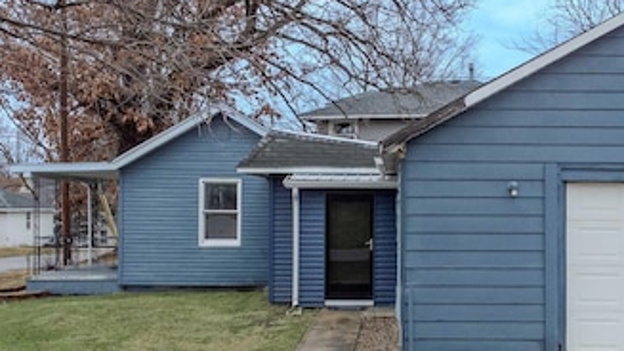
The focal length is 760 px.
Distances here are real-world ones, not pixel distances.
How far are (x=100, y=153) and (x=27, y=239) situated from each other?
2469cm

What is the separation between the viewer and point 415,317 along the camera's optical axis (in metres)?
8.20

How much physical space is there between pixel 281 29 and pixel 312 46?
2.14 feet

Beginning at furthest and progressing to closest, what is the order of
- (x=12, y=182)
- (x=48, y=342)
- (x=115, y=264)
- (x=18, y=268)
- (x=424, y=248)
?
(x=12, y=182) → (x=18, y=268) → (x=115, y=264) → (x=48, y=342) → (x=424, y=248)

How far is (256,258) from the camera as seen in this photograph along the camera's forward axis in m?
16.1

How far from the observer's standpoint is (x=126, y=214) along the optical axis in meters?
16.3

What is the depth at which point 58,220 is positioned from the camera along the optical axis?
912 inches

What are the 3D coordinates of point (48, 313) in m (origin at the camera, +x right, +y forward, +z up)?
(-4.37, 13.34, -2.35)

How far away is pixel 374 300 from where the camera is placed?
13.0 m

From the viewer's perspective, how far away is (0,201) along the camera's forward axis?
4832cm

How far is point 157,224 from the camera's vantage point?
644 inches

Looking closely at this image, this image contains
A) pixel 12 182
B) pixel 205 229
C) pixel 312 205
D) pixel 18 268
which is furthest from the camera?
pixel 12 182

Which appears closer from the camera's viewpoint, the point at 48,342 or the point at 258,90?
the point at 258,90

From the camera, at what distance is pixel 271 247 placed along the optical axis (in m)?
13.5

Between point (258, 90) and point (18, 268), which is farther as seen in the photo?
point (18, 268)

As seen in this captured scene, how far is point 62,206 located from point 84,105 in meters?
2.62

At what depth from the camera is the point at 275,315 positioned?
12239mm

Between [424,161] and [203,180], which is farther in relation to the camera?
[203,180]

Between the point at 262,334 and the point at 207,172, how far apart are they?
6.46m

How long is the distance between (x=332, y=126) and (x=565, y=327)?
561 inches

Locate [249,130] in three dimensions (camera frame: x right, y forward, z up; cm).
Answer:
(-130, 1665, 94)

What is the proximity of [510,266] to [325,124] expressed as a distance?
14286 mm

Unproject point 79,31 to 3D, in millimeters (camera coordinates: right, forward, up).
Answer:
(-1426, 5047, 888)
